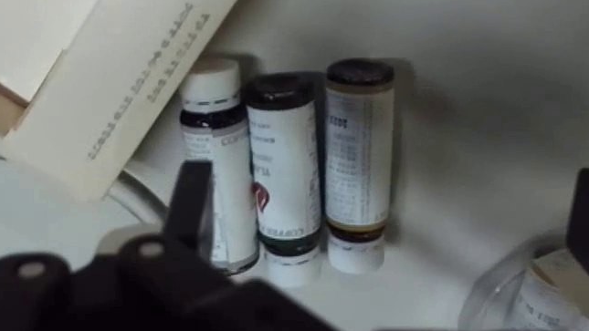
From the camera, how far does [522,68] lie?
0.823 feet

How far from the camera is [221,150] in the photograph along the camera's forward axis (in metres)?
0.231

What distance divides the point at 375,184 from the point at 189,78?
77mm

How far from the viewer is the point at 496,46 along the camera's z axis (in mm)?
246

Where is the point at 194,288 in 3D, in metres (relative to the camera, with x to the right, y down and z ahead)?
(-0.015, 0.019, 0.103)

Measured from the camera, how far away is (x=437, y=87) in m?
0.251

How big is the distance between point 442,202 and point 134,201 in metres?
0.121

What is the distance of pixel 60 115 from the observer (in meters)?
0.212

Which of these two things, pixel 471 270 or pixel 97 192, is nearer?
pixel 97 192

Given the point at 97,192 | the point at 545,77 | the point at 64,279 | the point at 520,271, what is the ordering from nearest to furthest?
the point at 64,279 → the point at 97,192 → the point at 545,77 → the point at 520,271

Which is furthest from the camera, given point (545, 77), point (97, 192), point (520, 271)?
point (520, 271)

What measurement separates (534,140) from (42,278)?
0.684 feet

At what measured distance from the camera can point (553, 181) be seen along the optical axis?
27.3cm

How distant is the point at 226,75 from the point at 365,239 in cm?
8.2

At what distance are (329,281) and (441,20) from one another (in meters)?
0.116

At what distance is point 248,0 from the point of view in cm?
23.1

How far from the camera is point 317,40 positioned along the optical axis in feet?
0.784

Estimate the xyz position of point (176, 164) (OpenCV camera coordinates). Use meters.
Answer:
(-0.045, -0.001, 0.256)

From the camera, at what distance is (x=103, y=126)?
21.4 centimetres

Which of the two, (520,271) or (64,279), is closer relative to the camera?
(64,279)

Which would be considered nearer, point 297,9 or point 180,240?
point 180,240

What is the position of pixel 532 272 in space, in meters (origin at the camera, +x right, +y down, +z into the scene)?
(0.093, 0.041, 0.270)
